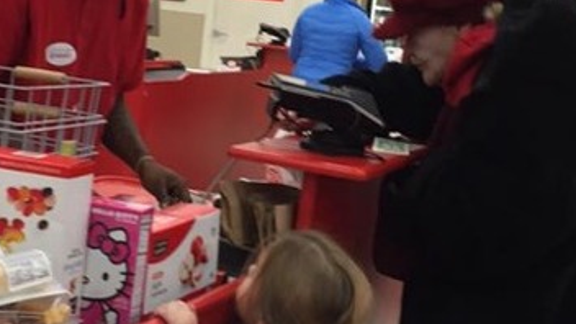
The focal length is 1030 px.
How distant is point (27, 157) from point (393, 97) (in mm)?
962

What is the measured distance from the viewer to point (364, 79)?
2.16 m

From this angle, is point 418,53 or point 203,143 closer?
point 418,53

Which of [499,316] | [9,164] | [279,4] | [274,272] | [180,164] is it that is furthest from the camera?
[279,4]

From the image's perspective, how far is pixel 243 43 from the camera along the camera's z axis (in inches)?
160

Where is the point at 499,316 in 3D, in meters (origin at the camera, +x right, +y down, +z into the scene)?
(0.40, 0.30, 2.03)

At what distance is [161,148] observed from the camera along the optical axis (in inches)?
116

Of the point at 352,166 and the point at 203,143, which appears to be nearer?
the point at 352,166

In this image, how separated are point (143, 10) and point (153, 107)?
0.79 meters

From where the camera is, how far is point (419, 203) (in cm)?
206

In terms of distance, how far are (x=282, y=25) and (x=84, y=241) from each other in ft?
7.54

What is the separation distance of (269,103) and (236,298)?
0.65 meters

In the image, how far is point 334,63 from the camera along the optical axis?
2.24 m

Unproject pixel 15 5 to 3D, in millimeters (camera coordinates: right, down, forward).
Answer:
(-514, -296, 1895)

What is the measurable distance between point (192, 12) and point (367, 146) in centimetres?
364

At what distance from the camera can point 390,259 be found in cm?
214

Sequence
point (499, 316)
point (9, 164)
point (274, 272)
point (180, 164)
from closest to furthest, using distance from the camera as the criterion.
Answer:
point (9, 164), point (274, 272), point (499, 316), point (180, 164)

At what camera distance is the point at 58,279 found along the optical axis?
4.49 ft

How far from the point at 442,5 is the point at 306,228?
496 mm

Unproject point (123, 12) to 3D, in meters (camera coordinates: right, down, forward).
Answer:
(-0.33, -0.30, 2.06)

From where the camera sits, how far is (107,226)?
1.47 metres

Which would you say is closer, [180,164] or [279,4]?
[180,164]

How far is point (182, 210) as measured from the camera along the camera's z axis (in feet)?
5.57
